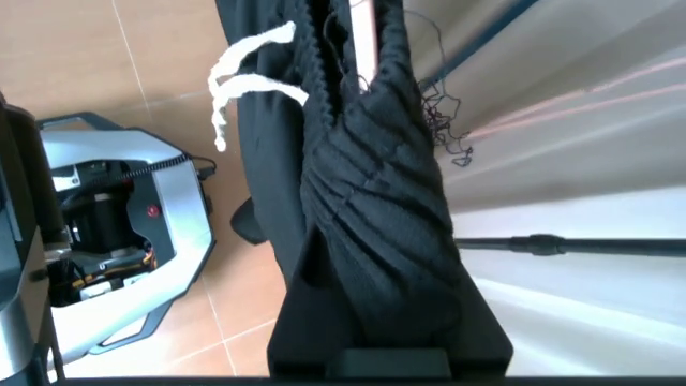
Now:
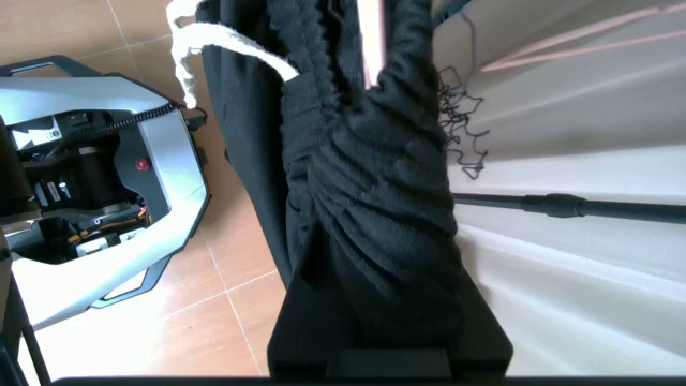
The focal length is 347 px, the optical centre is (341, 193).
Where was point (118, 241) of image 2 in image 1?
[121, 285]
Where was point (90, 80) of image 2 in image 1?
[112, 134]
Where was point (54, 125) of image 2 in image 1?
[74, 174]
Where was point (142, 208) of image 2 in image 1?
[147, 254]
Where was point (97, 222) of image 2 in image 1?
[102, 267]
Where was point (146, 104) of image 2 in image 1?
[161, 155]
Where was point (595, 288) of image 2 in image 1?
[593, 335]
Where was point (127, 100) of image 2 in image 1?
[144, 151]
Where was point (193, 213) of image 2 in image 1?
[197, 258]
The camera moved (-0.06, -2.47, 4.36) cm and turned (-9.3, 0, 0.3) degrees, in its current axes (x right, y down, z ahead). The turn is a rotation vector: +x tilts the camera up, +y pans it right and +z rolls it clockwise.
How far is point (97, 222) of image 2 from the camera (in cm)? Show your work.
In image 1: (102, 267)
Lens distortion: small
Without the rotation = (102, 267) rotated by (9.3, 0, -0.3) degrees = (107, 211)
Shift in y = 211 - 222 = -11 px
Pixels from centre = 211 - 193 = 18 px
Depth = (focal length * move down - pixels from centre * move ahead) / shift = (347 * (-2.47) - 18 * 4.36) / (-11) = (-857.09 - 78.48) / (-11) = -935.57 / (-11) = 85.1 cm
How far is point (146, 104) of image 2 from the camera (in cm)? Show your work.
In image 1: (161, 155)
Lens distortion: small
Without the rotation = (161, 155) rotated by (9.3, 0, -0.3) degrees = (155, 97)
Shift in x = 155 - 146 = 9 px, too small to triangulate
Depth by eye ≈ 80.3 cm
